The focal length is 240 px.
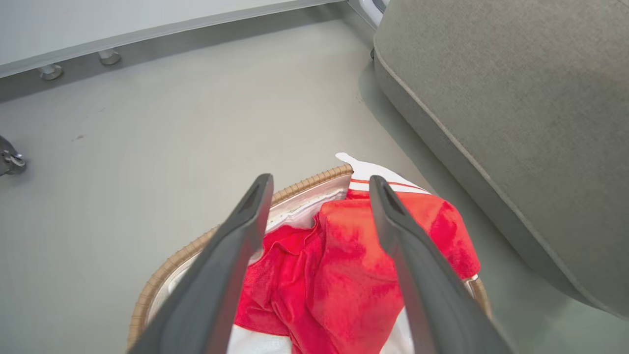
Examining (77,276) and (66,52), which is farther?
(66,52)

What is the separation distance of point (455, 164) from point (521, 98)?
143 mm

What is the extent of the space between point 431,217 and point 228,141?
34.6 centimetres

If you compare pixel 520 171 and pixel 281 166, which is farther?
pixel 281 166

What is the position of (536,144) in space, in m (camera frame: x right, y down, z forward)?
(0.256, -0.029, 0.266)

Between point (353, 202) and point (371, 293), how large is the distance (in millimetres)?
88

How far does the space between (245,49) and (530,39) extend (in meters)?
0.498

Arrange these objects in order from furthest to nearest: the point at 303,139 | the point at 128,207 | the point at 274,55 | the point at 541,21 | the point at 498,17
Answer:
the point at 274,55
the point at 303,139
the point at 128,207
the point at 498,17
the point at 541,21

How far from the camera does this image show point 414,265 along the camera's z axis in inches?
2.62

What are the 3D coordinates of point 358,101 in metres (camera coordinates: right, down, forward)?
(0.095, -0.148, 0.517)

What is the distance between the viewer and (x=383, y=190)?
9.4cm

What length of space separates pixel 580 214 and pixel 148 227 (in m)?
0.552

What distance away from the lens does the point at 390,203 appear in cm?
8.8

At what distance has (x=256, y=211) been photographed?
0.278ft

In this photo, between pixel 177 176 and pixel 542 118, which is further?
pixel 177 176

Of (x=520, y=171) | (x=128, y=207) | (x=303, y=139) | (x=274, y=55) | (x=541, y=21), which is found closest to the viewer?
(x=541, y=21)

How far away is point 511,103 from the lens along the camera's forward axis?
27.0 cm

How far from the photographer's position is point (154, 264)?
0.326 metres

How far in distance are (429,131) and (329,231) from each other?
0.890 feet

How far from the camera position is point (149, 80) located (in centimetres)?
45.7

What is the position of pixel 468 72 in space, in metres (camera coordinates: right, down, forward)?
(0.195, -0.123, 0.298)

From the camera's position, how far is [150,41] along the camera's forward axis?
0.501 metres

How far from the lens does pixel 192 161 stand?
0.399m
